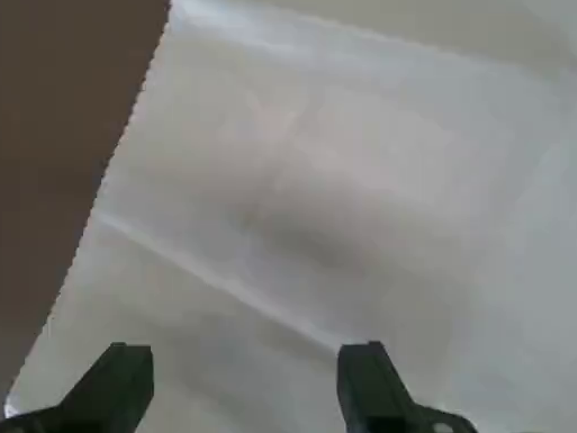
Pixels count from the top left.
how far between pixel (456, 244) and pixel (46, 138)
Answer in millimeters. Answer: 227
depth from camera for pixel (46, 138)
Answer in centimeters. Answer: 23.8
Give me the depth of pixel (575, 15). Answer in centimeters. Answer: 19.8
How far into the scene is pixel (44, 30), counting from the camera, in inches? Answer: 9.0
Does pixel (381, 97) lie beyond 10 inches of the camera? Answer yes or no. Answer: no
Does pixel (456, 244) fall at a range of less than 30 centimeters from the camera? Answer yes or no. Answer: yes
